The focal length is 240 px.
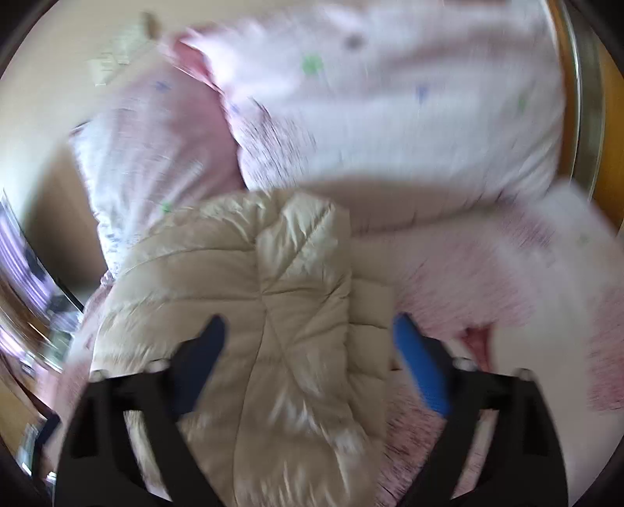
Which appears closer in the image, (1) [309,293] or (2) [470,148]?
(1) [309,293]

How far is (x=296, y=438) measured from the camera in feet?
0.350

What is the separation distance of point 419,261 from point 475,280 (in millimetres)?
74

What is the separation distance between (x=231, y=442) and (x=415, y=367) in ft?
0.357

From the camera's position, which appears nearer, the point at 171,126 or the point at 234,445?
the point at 234,445

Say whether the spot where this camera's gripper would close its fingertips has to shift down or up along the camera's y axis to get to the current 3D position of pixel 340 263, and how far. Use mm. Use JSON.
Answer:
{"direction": "up", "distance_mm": 30}

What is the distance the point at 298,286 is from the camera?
168 mm

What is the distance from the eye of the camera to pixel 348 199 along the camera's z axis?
11.24 inches

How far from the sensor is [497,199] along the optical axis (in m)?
0.248

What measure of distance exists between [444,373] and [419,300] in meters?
0.175

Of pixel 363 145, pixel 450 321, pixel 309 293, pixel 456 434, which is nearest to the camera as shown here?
pixel 456 434

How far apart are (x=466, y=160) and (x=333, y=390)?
10.29 inches

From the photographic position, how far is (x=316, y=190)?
11.50 inches

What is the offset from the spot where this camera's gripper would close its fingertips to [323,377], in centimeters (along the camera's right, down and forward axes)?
(0.6, 3.7, 0.1)

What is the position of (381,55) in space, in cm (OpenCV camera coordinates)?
(6.3, -18.1, 15.5)

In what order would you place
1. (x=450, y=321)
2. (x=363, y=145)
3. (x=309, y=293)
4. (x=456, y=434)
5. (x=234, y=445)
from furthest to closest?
(x=363, y=145) > (x=450, y=321) > (x=309, y=293) > (x=234, y=445) > (x=456, y=434)

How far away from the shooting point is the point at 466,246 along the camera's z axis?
0.263 meters

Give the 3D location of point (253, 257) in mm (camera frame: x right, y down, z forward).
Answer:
(-45, 2, 180)

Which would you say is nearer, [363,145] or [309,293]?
[309,293]

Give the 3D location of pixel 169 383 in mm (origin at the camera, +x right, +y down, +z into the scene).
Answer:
(-51, 46, 65)

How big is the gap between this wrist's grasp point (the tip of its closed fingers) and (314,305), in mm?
32

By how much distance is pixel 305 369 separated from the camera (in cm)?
13.3

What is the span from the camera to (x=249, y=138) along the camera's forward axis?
0.285 meters

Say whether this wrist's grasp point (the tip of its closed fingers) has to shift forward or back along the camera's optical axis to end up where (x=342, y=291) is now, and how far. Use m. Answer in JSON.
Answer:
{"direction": "forward", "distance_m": 0.039}

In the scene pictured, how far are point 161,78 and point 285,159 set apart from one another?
245mm

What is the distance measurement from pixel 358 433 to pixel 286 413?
44mm

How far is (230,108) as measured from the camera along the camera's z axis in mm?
273
